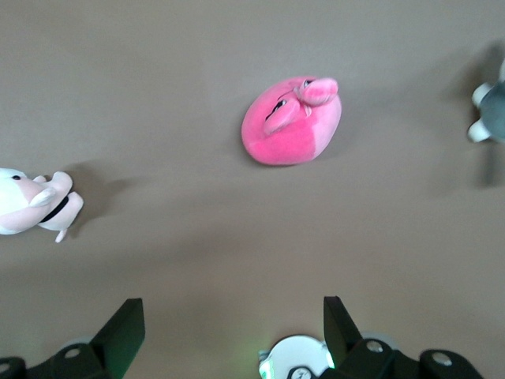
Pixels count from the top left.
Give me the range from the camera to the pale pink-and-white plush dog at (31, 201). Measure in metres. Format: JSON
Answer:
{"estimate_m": 0.520}
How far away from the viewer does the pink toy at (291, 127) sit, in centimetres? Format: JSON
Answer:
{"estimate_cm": 49.7}
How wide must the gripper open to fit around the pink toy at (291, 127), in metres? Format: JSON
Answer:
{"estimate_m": 0.173}
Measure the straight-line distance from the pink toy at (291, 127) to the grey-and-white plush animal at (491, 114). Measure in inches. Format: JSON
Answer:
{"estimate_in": 15.8}
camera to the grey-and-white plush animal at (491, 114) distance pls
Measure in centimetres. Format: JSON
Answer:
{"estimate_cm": 57.7}
